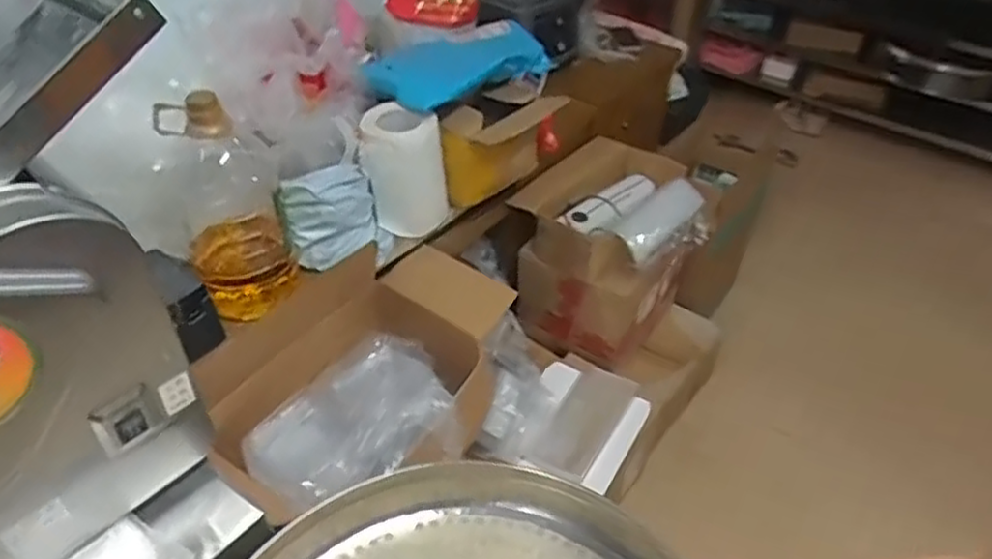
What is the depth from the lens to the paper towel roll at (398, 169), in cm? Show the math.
Edge pixels: (394, 101), (411, 238)
Actual size parallel to the image plane ≈ 24.7 cm
Apparent size = √((411 - 394)² + (238 - 101)²) = 138 px
Focal length ≈ 720 px
Depth = focal length × actual size / apparent size = 720 × 24.7 / 138 = 128.9 cm
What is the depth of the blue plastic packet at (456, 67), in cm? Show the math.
Edge pixels: (372, 91), (541, 44)
Actual size parallel to the image plane ≈ 33.7 cm
Apparent size = √((541 - 372)² + (91 - 44)²) = 175 px
Depth = focal length × actual size / apparent size = 720 × 33.7 / 175 = 138.7 cm
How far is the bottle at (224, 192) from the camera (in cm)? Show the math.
Edge pixels: (196, 89), (258, 320)
Actual size parallel to the image plane ≈ 35.8 cm
Apparent size = √((258 - 196)² + (320 - 89)²) = 239 px
Depth = focal length × actual size / apparent size = 720 × 35.8 / 239 = 107.8 cm
